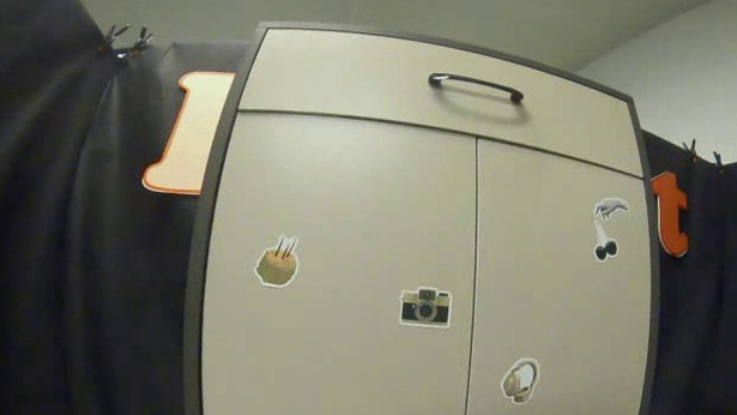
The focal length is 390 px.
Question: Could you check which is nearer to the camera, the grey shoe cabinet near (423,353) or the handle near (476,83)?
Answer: grey shoe cabinet

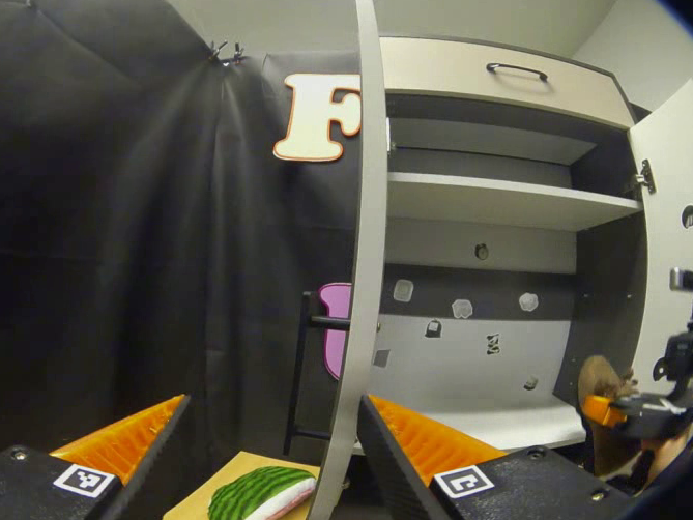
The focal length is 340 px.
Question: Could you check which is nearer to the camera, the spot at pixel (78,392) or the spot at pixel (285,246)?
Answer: spot at pixel (78,392)

